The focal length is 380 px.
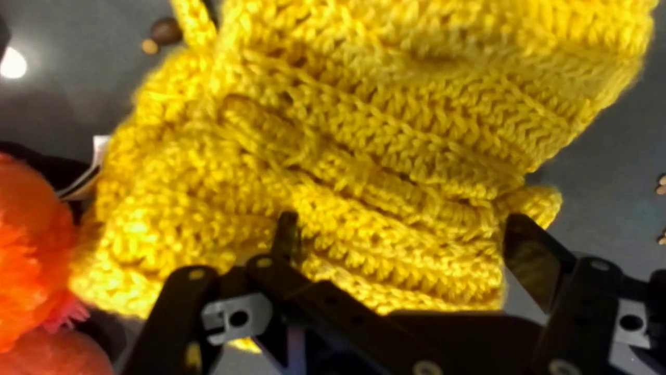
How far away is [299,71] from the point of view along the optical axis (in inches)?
5.13

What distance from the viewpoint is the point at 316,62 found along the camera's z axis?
0.131 m

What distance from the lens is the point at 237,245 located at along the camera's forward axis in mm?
140

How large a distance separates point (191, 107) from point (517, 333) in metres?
0.126

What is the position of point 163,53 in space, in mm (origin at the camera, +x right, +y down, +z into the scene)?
(-65, -51, 146)

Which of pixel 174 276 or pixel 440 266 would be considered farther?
pixel 440 266

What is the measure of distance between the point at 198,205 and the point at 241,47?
0.184 feet

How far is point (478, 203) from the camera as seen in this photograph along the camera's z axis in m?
0.152

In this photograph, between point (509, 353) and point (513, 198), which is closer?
point (509, 353)

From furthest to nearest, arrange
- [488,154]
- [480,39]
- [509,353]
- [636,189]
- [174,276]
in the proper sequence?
[636,189], [488,154], [480,39], [174,276], [509,353]

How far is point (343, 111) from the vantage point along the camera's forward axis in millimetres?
136

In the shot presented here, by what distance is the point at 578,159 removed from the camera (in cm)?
18.8

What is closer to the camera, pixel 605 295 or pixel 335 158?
pixel 605 295

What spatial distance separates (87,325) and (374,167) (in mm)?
184

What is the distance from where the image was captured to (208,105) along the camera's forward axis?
13.3cm

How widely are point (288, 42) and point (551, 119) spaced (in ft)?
0.334

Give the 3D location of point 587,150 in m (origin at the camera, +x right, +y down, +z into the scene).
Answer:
(0.124, -0.019, 0.186)

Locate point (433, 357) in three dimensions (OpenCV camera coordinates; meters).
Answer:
(0.019, 0.032, 0.072)

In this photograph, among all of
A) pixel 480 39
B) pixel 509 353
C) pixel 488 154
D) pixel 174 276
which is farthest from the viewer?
pixel 488 154

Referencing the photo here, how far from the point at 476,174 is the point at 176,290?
111mm

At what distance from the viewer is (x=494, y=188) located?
0.151 m

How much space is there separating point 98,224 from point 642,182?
25.6 cm

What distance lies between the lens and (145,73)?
0.489 feet
